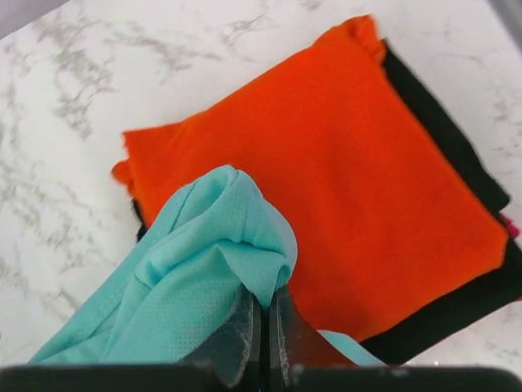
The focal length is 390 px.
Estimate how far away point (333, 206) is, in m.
0.254
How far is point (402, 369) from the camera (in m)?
0.034
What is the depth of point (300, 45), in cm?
34.5
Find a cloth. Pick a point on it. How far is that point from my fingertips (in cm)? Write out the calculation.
Where the fingertips would meet: pixel (267, 292), depth ≈ 14.9 cm
Cloth: pixel (368, 195), depth ≈ 25.1 cm
Forward = object depth - fingertip depth = 25.1 - 14.9 = 10.2 cm
Right of the fingertips ≈ 6.4 cm
Down from the fingertips ≈ -4.7 cm
Straight-line distance = √(forward² + right² + down²) = √(10.2² + 6.4² + (-4.7)²) = 12.9 cm
